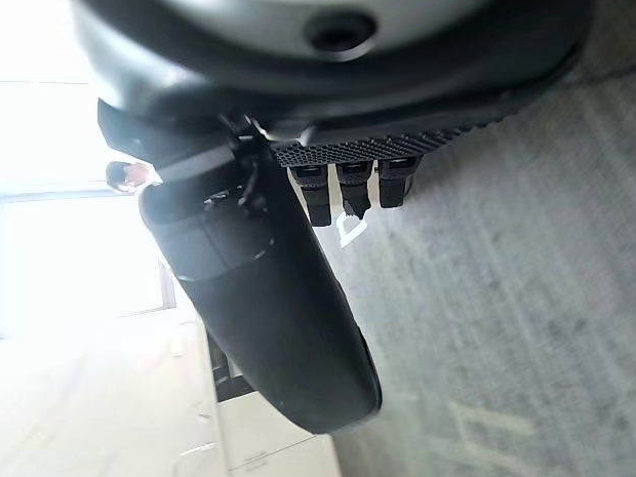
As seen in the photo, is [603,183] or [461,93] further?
[603,183]

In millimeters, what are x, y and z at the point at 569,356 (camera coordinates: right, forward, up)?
(592, 717, -278)

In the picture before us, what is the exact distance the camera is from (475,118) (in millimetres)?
54

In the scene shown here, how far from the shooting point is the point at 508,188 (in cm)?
80.3

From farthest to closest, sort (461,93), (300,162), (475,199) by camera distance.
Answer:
(475,199) → (300,162) → (461,93)

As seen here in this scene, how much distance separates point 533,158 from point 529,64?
851 millimetres

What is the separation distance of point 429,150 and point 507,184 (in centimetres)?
86.0

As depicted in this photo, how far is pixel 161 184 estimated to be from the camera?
5.8 centimetres

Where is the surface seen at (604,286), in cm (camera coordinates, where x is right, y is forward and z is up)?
(59.5, 63.6, -10.0)

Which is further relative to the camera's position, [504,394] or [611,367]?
[504,394]

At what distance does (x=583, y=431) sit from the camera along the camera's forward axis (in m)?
0.709

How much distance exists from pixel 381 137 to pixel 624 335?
2.781ft

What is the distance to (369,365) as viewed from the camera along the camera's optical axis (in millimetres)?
81

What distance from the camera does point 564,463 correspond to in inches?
29.81

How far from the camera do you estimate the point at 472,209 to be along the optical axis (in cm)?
91.5

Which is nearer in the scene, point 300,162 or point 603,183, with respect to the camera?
point 300,162

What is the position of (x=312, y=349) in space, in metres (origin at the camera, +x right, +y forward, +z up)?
(-0.001, 0.071, -0.026)

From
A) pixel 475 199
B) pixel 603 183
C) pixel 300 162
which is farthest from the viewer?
pixel 475 199

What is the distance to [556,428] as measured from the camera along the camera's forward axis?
769 millimetres

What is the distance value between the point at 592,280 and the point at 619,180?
0.213 meters

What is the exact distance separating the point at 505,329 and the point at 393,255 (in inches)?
21.31

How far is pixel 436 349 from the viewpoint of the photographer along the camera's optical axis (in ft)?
3.785

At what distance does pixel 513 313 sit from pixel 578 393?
0.218 m
